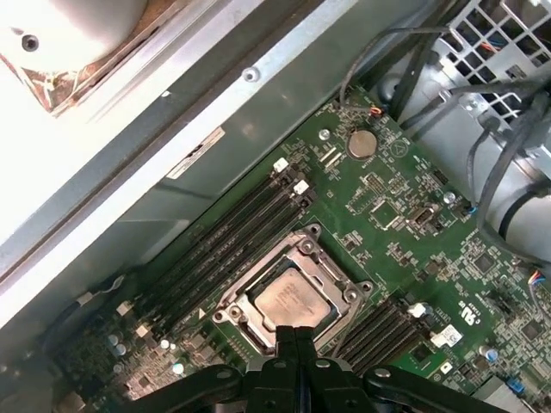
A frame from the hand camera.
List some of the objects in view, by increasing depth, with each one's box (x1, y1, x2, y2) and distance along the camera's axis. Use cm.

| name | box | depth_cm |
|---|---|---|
| black cable | [476, 92, 551, 268] | 17.7 |
| black cable | [400, 80, 542, 130] | 20.0 |
| black cable | [339, 28, 451, 108] | 21.8 |
| black cable | [41, 274, 126, 354] | 22.7 |
| silver CPU processor | [213, 225, 371, 354] | 24.0 |
| green motherboard | [55, 89, 551, 411] | 24.5 |
| black RAM slot | [161, 204, 302, 333] | 24.5 |
| white metal cylinder | [0, 0, 147, 72] | 24.8 |
| black cable | [498, 182, 551, 240] | 24.9 |
| black RAM slot | [153, 193, 292, 314] | 25.0 |
| black cable | [388, 0, 469, 120] | 25.5 |
| black cable | [467, 117, 500, 207] | 25.7 |

